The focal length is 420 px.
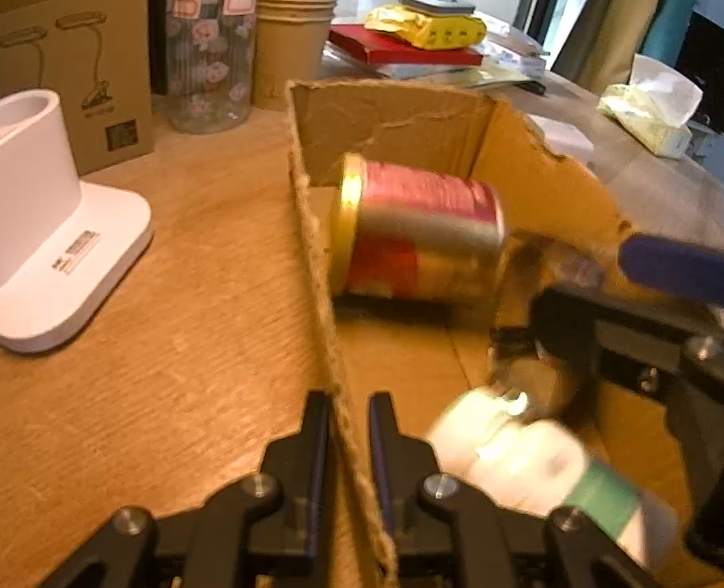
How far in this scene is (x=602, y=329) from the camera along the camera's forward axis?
0.268ft

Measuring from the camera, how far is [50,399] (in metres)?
0.12

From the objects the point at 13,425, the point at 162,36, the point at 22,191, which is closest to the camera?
the point at 13,425

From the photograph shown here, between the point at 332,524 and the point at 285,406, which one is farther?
the point at 285,406

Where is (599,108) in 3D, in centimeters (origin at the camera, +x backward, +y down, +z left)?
(-49.7, -27.0, -34.9)

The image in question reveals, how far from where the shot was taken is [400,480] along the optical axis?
0.08 metres

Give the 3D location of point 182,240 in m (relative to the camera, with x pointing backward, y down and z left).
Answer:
(-0.192, -0.027, 0.088)

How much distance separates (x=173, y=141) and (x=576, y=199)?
25.5 centimetres

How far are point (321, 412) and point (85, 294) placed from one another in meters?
0.11

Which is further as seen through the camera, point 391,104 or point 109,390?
point 391,104

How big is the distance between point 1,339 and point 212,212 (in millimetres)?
126

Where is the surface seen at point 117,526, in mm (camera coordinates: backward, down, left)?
(-59, 43, 45)

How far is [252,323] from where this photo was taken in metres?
0.17

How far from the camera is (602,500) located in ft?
0.28

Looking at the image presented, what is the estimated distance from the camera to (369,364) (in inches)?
6.28

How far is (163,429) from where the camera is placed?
0.13 metres

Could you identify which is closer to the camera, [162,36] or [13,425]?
[13,425]

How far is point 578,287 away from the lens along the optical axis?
0.09 m

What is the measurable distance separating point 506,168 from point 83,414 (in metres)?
0.23

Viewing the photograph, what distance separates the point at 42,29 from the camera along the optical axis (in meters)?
0.14

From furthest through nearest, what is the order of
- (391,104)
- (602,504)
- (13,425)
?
(391,104) > (13,425) > (602,504)

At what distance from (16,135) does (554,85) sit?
0.67m

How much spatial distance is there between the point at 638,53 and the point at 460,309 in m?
1.17
